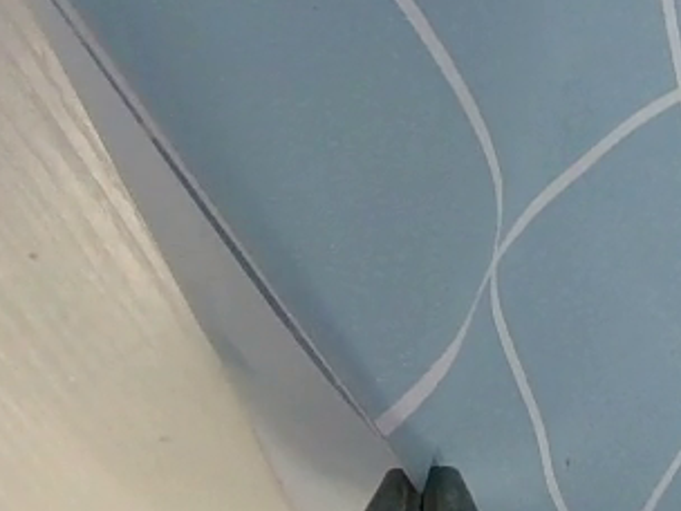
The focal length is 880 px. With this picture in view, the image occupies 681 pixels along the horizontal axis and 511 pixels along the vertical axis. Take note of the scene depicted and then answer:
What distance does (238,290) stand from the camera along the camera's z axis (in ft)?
0.67

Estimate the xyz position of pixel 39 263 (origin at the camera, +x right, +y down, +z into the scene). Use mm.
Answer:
(-67, 2, 206)

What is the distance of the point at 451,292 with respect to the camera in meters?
0.20

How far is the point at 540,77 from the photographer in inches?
7.44

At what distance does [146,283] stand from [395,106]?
7.1 cm

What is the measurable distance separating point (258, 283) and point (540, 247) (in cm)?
6.6

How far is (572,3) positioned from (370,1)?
1.65 inches

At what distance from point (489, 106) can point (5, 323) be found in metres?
0.12

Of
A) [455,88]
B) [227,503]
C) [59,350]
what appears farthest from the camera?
[227,503]

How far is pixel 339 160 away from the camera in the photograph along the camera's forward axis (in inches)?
7.52

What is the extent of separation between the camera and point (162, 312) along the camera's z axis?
213 mm

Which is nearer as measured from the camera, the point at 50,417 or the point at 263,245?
the point at 263,245

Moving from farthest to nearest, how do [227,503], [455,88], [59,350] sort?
1. [227,503]
2. [59,350]
3. [455,88]

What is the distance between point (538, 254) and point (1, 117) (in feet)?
0.40

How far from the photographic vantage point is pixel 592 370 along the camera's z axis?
8.58 inches

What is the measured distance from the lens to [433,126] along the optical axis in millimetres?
191

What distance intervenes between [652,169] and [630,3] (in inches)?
1.50

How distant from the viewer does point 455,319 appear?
20.8cm

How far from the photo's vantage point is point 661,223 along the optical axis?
206mm

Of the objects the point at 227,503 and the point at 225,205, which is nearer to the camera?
the point at 225,205

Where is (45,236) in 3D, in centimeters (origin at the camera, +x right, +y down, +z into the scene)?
(-6.5, -0.4, 20.4)

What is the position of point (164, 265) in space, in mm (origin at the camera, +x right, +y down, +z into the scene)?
(-40, 3, 209)

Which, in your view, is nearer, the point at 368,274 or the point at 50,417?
the point at 368,274
